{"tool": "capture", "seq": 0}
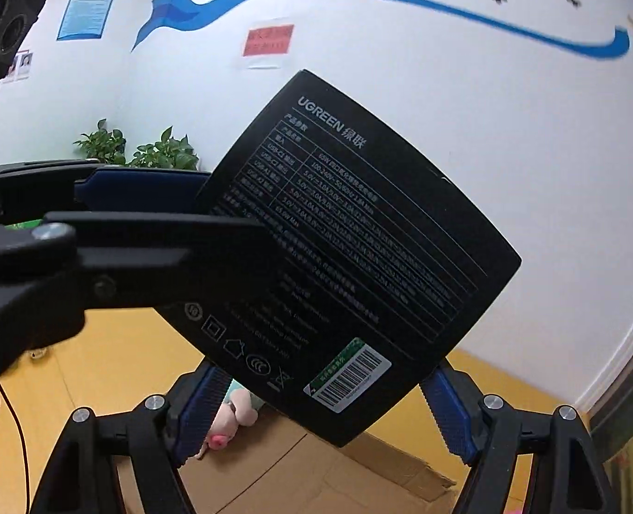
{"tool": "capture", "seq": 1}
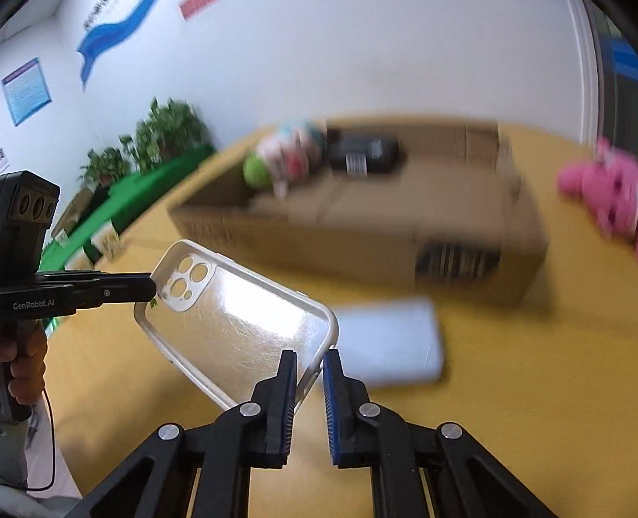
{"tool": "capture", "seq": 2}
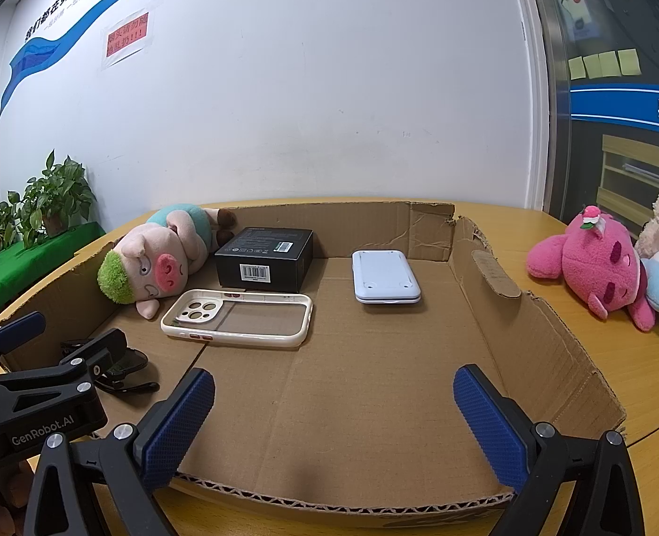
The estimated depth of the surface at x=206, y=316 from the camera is 284mm.
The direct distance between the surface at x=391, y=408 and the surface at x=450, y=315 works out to 132mm.
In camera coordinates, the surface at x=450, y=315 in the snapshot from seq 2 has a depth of 272mm.
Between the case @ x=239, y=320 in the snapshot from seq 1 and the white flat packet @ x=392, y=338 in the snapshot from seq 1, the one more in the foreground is the case.
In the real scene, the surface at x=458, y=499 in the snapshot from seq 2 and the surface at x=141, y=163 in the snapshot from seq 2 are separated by 1177mm, point to point.
